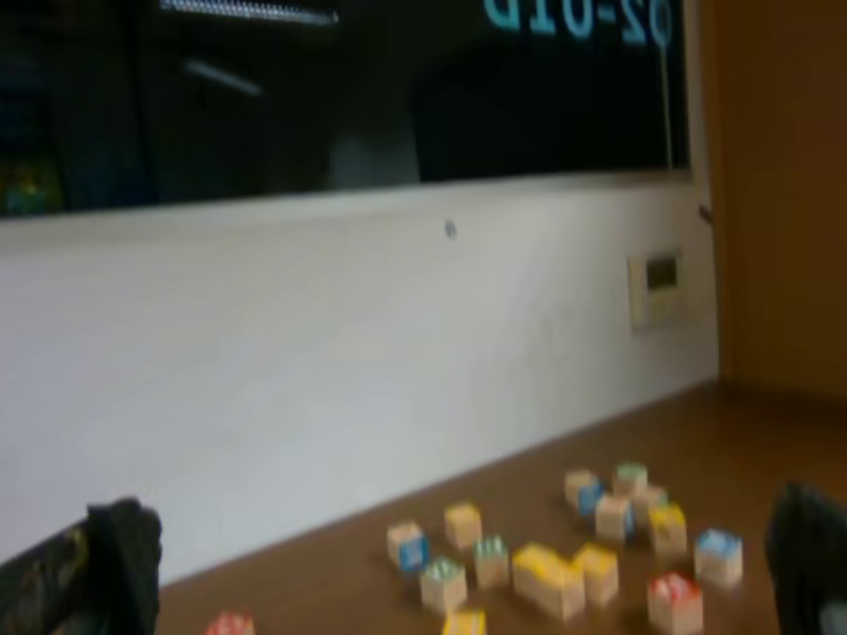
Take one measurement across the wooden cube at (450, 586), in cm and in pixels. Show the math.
Physical size: about 4.1 cm
Edges: (421, 586), (466, 586)
Size in pixels = 466 - 421 = 45 px
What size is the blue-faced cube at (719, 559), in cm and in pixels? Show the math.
Physical size: about 4.7 cm
Edges: (719, 530), (719, 585)
Size in pixels = 585 - 530 = 55 px
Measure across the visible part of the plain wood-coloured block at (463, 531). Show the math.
Physical size: about 4.6 cm
Edges: (463, 503), (463, 548)
Size in pixels = 548 - 503 = 45 px
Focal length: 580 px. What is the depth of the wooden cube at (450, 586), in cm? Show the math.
Distance = focal length * physical size / size in pixels = 580 * 4.1 / 45 = 52.8 cm
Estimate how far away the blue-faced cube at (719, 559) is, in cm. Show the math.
Distance = focal length * physical size / size in pixels = 580 * 4.7 / 55 = 49.6 cm
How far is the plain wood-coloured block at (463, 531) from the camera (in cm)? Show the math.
Distance = focal length * physical size / size in pixels = 580 * 4.6 / 45 = 59.3 cm
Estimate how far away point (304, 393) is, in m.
0.67
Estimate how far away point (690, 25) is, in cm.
107.8
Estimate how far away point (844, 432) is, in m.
0.82
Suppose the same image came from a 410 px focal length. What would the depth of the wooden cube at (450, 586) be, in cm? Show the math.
Distance = focal length * physical size / size in pixels = 410 * 4.1 / 45 = 37.4 cm
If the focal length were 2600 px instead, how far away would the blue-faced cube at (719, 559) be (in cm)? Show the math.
Distance = focal length * physical size / size in pixels = 2600 * 4.7 / 55 = 222.2 cm
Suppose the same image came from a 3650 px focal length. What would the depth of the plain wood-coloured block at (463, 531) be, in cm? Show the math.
Distance = focal length * physical size / size in pixels = 3650 * 4.6 / 45 = 373.1 cm
